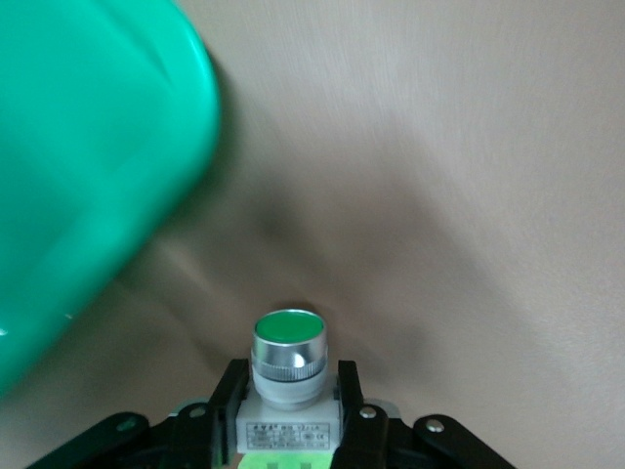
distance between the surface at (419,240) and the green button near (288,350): 7 cm
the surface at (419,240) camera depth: 16 cm
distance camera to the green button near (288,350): 13 cm
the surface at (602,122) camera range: 14 cm
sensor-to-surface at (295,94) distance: 15 cm
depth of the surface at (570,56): 14 cm
